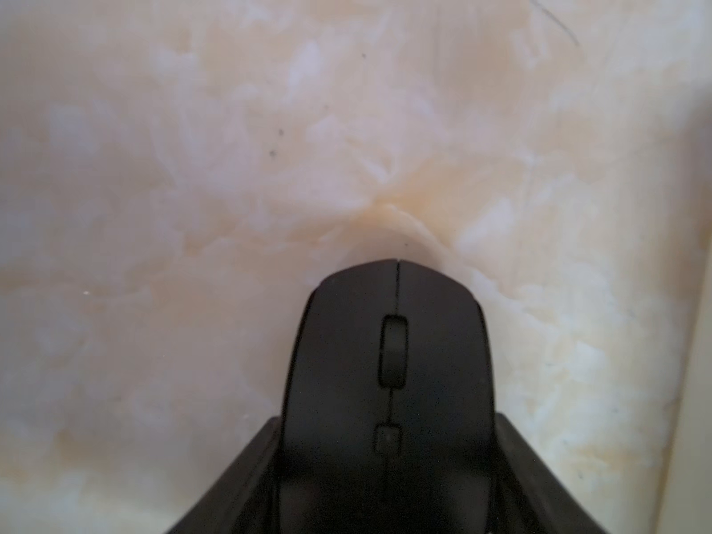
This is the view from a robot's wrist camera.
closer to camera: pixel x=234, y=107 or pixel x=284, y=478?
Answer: pixel x=284, y=478
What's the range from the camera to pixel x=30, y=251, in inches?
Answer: roughly 4.3 inches
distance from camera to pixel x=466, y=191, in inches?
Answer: roughly 4.0 inches
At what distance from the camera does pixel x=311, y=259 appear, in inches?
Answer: roughly 4.1 inches
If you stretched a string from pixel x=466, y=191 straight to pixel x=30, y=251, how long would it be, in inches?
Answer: roughly 5.9 inches
